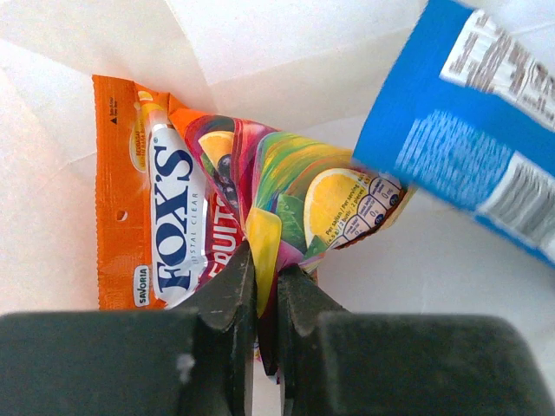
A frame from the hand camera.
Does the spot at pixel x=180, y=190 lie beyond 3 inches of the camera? Yes.
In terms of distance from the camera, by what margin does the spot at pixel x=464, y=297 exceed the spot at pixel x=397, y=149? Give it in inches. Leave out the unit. 1.7
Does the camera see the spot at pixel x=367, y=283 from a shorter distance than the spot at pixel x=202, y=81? Yes.
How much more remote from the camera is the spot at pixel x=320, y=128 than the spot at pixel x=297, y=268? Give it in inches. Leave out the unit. 3.9
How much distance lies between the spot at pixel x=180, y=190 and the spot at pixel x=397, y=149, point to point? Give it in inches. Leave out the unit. 3.9
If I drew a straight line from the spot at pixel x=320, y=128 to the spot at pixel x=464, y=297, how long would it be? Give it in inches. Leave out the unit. 4.8
